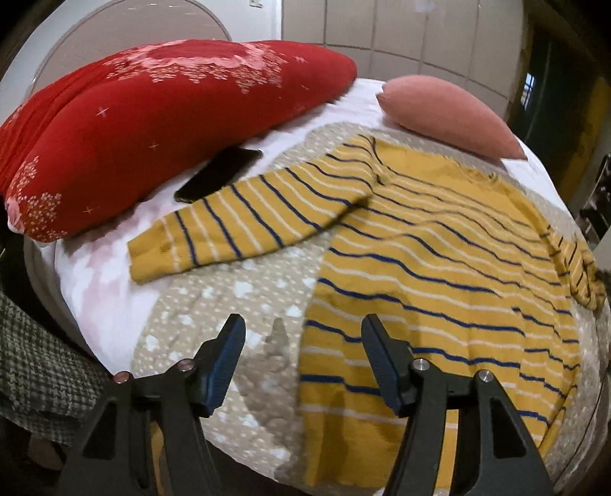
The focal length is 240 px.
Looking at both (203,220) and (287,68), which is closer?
(203,220)

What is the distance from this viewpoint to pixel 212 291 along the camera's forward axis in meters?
0.19

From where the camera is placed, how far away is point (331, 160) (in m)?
0.33

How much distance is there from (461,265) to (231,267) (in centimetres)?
24.1

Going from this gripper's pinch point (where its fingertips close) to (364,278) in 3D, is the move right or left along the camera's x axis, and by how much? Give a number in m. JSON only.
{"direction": "right", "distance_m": 0.054}

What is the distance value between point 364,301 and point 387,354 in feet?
0.34

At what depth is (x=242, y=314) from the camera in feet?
0.60

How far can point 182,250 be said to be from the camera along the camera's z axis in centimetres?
21.5

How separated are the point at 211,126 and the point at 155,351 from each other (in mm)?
316

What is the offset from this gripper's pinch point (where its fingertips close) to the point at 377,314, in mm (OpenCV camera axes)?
(59, 11, 45)

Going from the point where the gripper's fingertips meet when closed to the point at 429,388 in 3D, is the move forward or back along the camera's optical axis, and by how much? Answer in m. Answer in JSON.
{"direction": "back", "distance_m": 0.072}

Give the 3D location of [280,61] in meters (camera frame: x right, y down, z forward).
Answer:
(-0.046, -0.392, 0.348)

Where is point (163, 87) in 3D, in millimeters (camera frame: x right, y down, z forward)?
(-191, -232, 215)

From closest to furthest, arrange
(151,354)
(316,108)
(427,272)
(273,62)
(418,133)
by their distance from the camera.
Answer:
(151,354) < (427,272) < (273,62) < (418,133) < (316,108)

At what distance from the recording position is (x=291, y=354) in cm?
16.4

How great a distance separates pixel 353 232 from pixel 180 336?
7.55 inches

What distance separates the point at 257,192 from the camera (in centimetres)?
27.9

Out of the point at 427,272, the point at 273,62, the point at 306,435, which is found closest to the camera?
the point at 306,435

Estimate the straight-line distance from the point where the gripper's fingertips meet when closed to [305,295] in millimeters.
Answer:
69

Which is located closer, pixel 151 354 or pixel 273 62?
pixel 151 354

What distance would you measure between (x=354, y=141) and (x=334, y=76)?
417 millimetres

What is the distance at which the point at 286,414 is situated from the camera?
135mm

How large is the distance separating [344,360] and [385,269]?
91 millimetres

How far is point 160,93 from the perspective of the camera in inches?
8.47

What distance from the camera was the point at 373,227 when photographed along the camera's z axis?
0.24m

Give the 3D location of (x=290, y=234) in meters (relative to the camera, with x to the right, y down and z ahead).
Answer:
(-0.013, -0.022, 0.232)

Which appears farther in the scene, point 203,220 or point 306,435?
point 203,220
